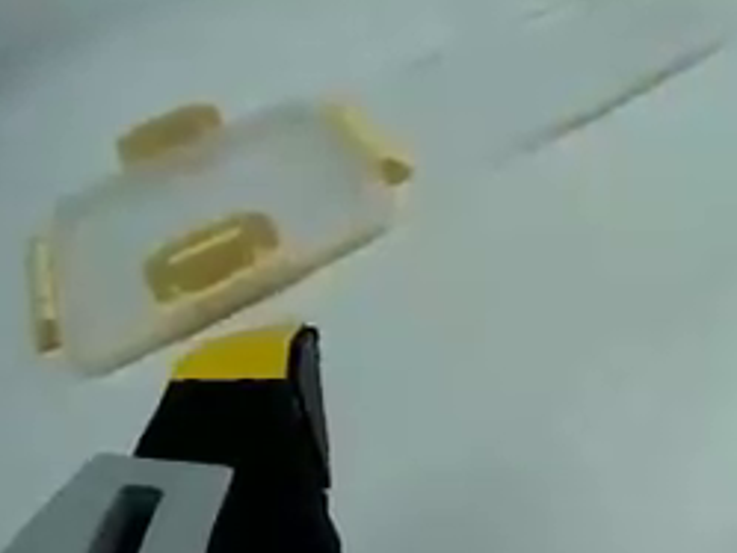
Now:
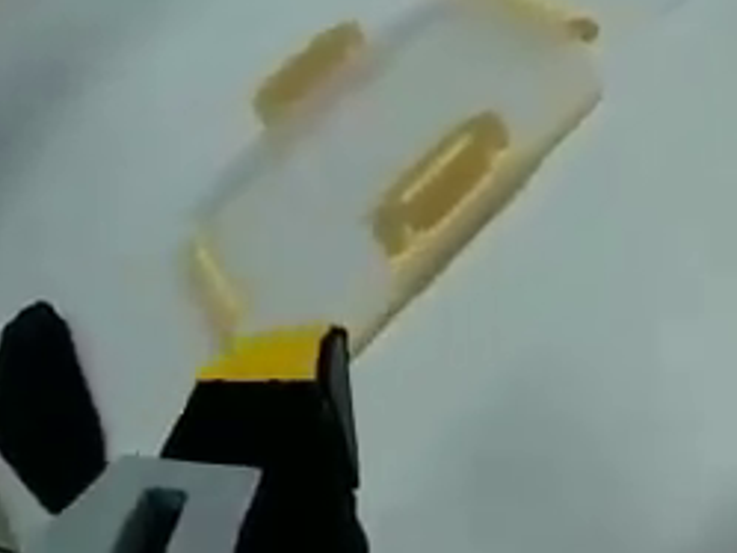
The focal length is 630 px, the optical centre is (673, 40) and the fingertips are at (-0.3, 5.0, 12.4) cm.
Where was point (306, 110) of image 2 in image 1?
[153, 167]
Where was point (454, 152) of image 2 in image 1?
[222, 238]
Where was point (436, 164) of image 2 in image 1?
[204, 242]
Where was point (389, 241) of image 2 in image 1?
[158, 290]
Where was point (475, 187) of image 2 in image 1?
[238, 272]
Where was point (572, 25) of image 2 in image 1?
[384, 164]
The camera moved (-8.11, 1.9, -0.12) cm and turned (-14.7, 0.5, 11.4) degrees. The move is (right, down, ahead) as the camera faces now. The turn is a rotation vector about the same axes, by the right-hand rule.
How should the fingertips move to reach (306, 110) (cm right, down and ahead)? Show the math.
Same point in image 1: (153, 167)
Lens distortion: too large to triangulate
Estimated depth ≈ 24.1 cm
Right of the camera ≈ -16.1 cm
Down from the camera ≈ 3.1 cm
Offset = (right, down, depth) − fingertips = (-16.1, 3.1, 24.1) − (-0.3, 5.0, 12.4) = (-15.8, -1.9, 11.7) cm
Between the fingers? no
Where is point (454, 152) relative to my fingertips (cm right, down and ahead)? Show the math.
Same point in image 1: (222, 238)
Lens distortion: too large to triangulate
Estimated depth ≈ 19.2 cm
Right of the camera ≈ -7.0 cm
Down from the camera ≈ 3.6 cm
Offset = (right, down, depth) − fingertips = (-7.0, 3.6, 19.2) − (-0.3, 5.0, 12.4) = (-6.7, -1.4, 6.8) cm
Between the fingers? no
